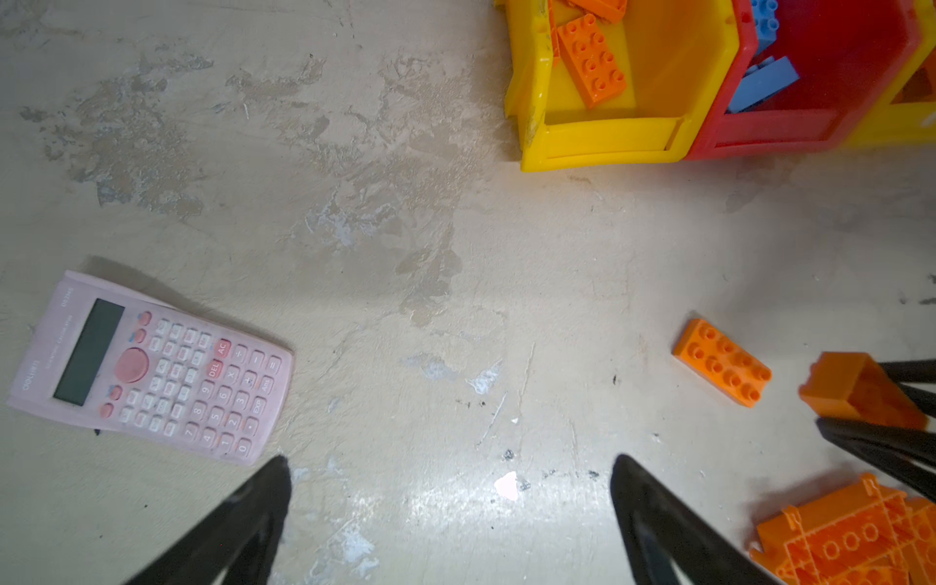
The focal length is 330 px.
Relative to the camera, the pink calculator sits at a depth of 20.8 centimeters.
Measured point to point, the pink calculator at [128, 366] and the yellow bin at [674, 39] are 41.2 centimeters apart.
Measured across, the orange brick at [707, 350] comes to 3.3 centimeters.
